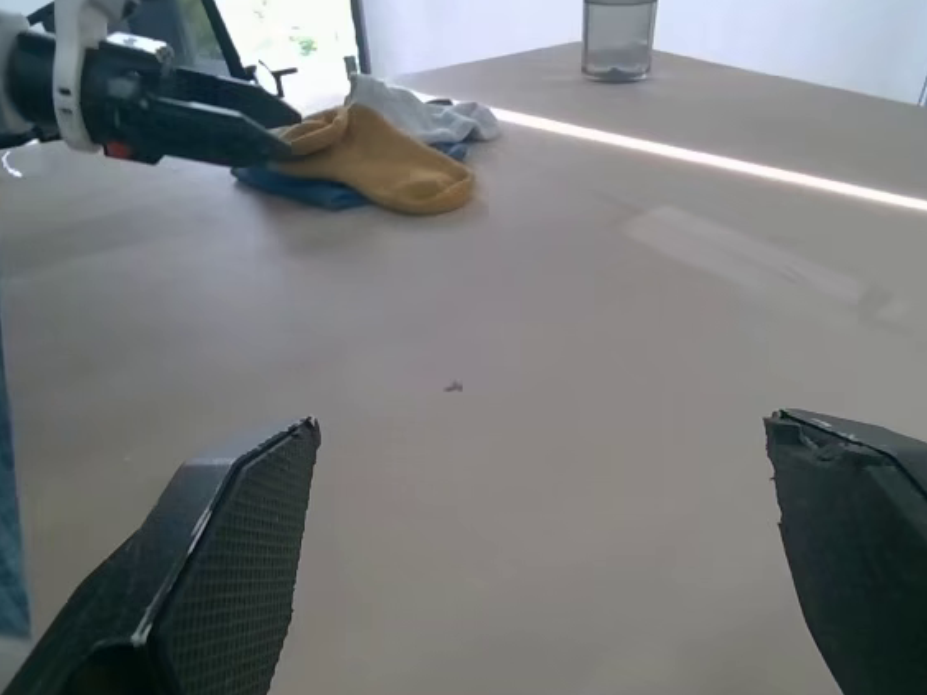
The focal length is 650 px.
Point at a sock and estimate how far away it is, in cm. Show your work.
Location: (374, 153)
Endpoints: (291, 128), (473, 192)
Size in the image = √((473 − 291)² + (192 − 128)²) = 193 px
Actual size ≈ 15.1 cm
Distance from the camera = focal length × actual size ÷ size in the image = 650 × 15.1 ÷ 193 = 50.9 cm
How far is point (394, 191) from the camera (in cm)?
47.1
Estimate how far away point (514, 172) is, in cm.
52.3
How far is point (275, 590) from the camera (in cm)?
8.2
